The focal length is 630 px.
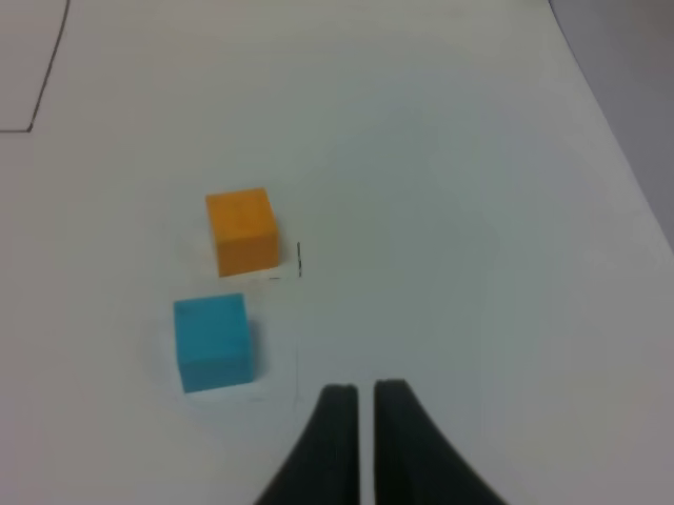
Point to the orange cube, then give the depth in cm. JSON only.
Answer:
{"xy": [244, 230], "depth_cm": 40.5}

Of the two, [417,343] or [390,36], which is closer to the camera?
[417,343]

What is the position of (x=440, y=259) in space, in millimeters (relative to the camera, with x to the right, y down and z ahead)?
(75, 2, 448)

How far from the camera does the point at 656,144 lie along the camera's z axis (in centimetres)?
50.5

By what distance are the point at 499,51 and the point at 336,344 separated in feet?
1.210

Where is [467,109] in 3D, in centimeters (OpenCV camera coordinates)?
(11.6, -12.8, 55.7)

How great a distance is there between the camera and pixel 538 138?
1.763ft

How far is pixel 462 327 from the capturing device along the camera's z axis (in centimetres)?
41.3

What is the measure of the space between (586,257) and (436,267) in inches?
4.30

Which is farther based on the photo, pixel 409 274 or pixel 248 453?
pixel 409 274

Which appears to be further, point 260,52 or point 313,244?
point 260,52

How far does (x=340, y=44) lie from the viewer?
608 millimetres

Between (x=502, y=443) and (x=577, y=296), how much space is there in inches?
4.99

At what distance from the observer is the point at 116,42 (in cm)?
58.8

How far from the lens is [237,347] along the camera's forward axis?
0.357 metres

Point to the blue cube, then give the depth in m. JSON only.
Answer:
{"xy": [216, 342], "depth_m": 0.358}

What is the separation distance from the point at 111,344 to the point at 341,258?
16.1 centimetres

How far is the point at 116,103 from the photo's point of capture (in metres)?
0.533

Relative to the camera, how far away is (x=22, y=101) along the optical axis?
0.526 m
